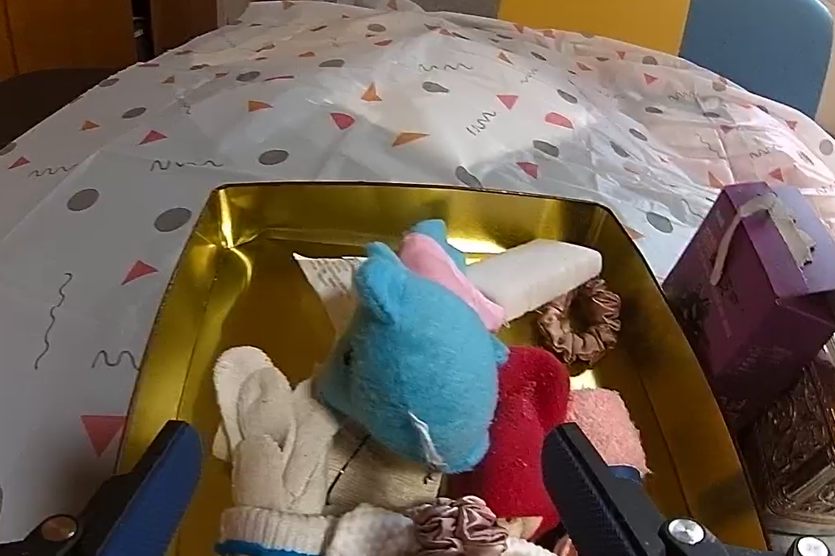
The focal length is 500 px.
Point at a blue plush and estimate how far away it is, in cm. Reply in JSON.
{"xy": [412, 367], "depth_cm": 16.3}
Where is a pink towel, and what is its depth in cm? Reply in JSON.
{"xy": [421, 254], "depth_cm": 24.1}
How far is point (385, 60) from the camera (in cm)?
56.4
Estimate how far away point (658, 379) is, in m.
0.263
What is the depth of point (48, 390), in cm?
24.8
